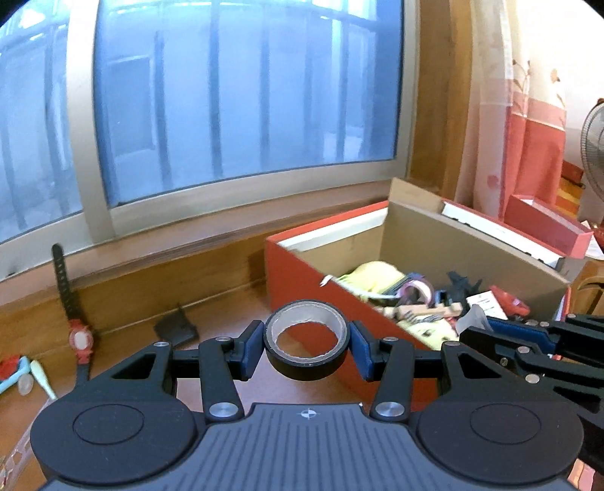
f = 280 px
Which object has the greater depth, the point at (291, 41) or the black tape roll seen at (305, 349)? The point at (291, 41) sits farther back.
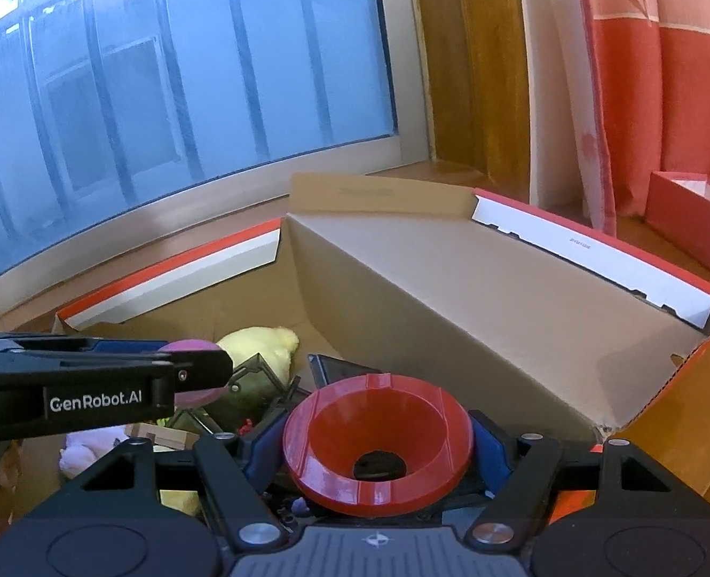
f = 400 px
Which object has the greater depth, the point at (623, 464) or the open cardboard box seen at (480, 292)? The open cardboard box seen at (480, 292) sits farther back.
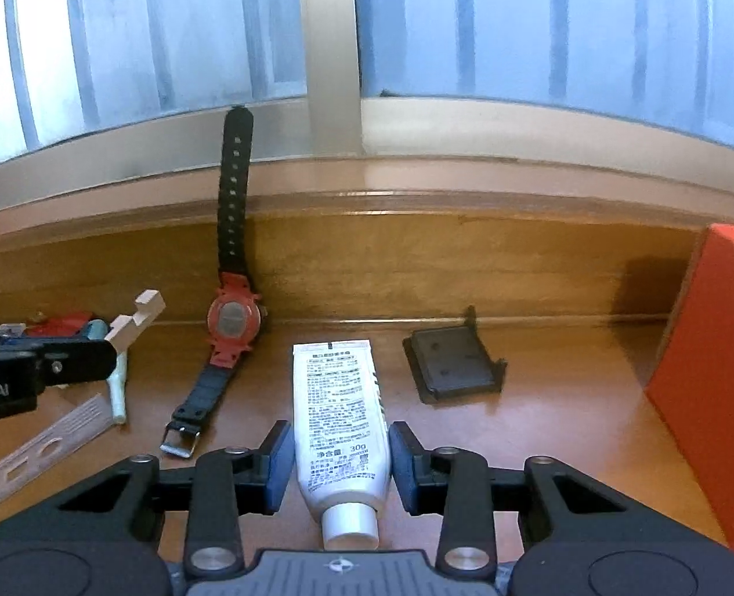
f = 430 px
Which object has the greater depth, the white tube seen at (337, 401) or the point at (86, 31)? The point at (86, 31) sits farther back.
